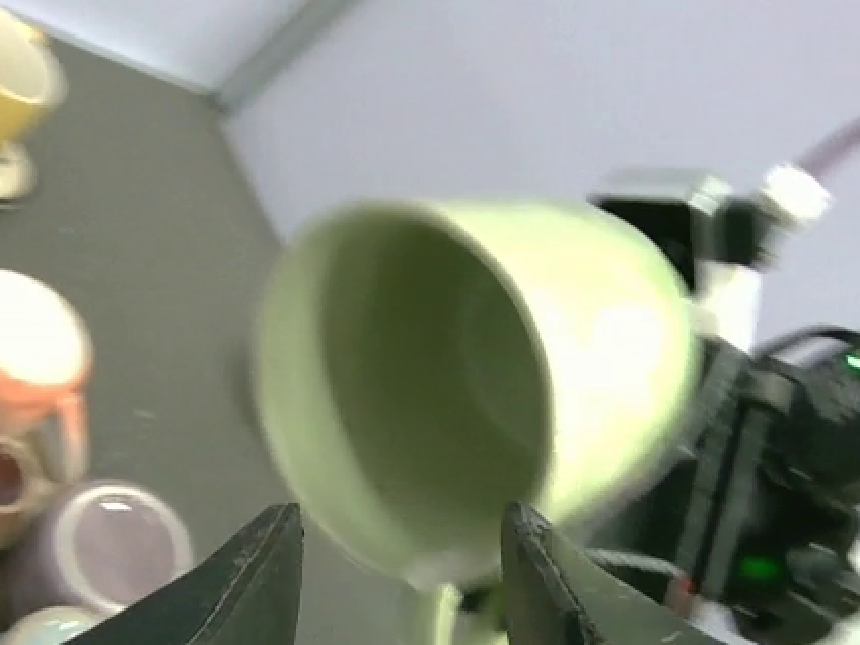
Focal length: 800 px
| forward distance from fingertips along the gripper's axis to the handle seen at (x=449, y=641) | 5 mm |
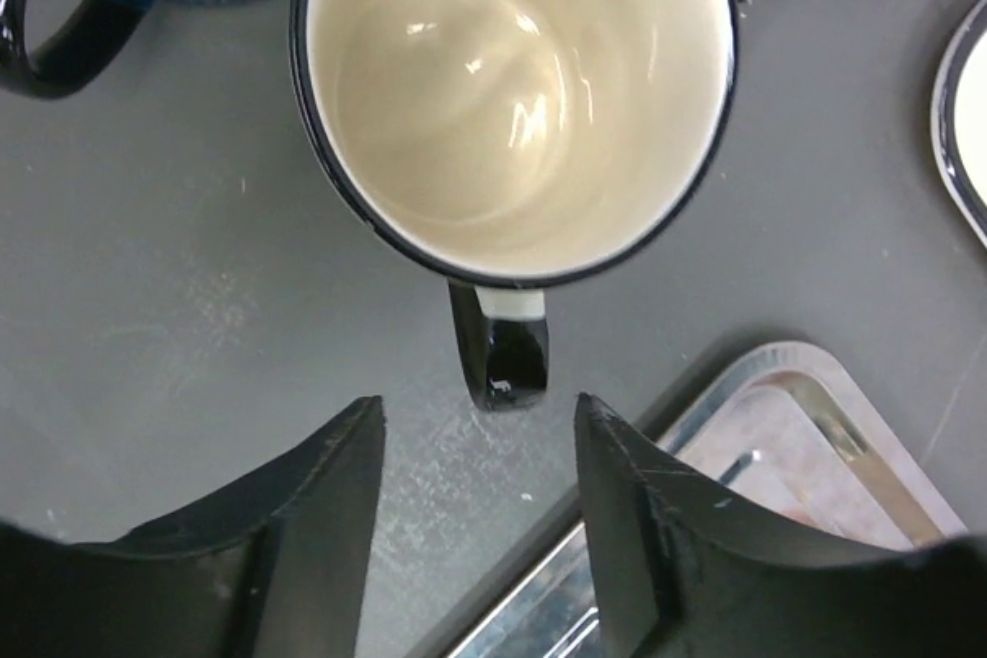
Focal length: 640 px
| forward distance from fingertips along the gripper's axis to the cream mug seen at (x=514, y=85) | 102 mm |
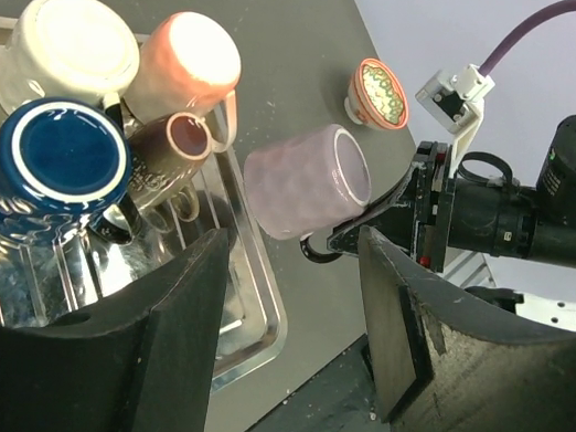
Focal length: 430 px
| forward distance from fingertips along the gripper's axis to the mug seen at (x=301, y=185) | 141 mm |
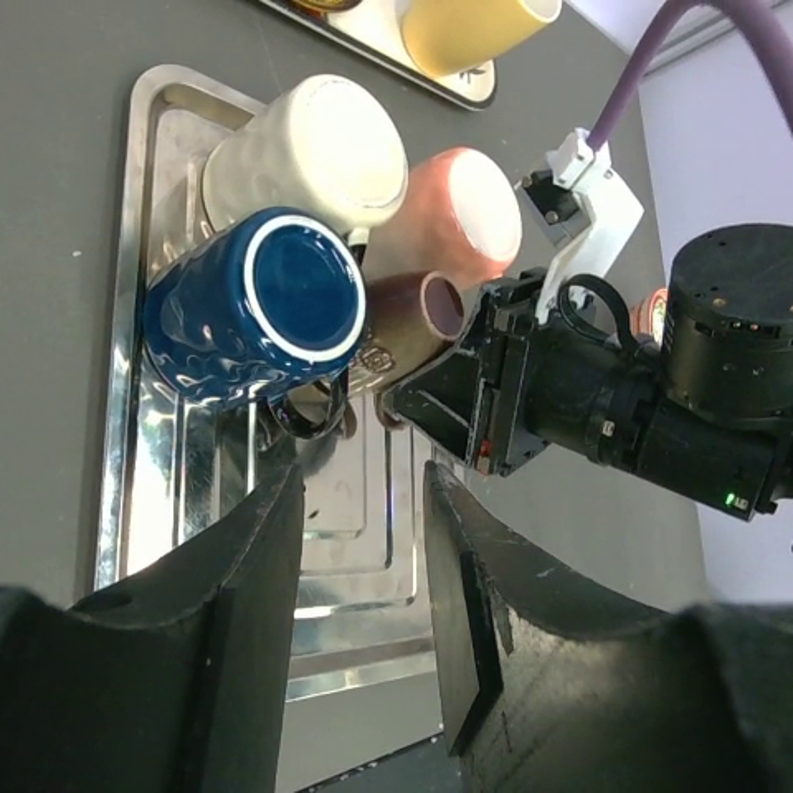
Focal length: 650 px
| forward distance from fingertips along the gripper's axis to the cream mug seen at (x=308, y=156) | 209 mm |
